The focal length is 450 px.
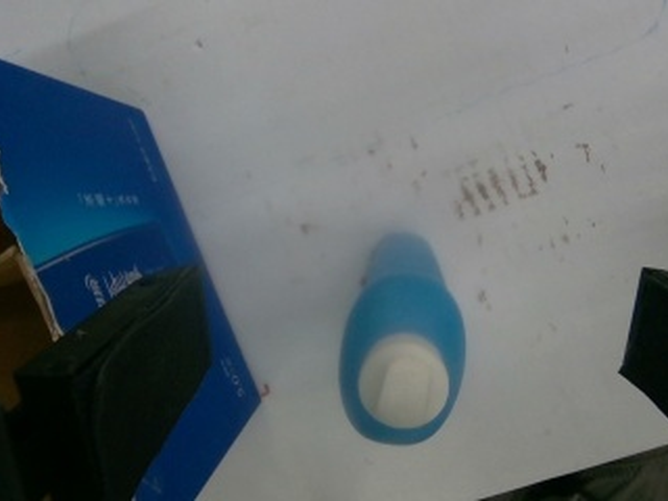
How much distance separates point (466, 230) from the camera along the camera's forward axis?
33.2 centimetres

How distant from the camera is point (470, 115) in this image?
1.051ft

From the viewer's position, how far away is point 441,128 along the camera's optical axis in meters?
0.324

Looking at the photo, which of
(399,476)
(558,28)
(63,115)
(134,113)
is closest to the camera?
(63,115)

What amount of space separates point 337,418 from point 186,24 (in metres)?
0.323

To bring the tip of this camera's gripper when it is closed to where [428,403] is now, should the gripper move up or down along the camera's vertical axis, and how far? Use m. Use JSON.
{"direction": "down", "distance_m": 0.048}

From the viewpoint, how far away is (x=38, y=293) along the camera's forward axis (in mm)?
202

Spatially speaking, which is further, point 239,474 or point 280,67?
point 239,474

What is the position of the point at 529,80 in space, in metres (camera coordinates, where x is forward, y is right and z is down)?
(0.312, 0.139, -0.121)

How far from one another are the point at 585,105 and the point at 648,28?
2.58 inches

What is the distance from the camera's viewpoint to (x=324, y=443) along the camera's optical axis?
0.370 m

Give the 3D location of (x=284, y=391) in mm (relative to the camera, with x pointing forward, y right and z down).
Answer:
(368, -39, 114)

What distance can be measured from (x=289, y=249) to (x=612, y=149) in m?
0.249

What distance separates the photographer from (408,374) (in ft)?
0.509

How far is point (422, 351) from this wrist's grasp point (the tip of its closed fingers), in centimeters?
5.7

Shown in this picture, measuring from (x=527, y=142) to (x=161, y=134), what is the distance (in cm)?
27.3

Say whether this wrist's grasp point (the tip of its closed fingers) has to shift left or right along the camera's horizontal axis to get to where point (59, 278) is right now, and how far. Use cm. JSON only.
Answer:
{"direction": "left", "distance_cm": 14.4}

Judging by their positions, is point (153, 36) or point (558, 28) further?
point (153, 36)

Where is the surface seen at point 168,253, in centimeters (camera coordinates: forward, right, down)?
(31.2, -11.1, 0.2)

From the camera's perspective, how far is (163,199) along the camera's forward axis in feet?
1.089

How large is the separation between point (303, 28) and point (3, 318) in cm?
27.4

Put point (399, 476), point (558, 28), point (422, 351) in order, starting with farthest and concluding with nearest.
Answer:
point (399, 476) > point (558, 28) > point (422, 351)

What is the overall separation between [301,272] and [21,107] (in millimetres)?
197

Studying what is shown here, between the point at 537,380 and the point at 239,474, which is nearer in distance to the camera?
the point at 537,380

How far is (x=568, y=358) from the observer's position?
33.4cm

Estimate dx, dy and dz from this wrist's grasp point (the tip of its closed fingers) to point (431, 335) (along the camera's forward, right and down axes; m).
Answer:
(0.057, 0.018, 0.025)

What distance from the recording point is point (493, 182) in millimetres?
324
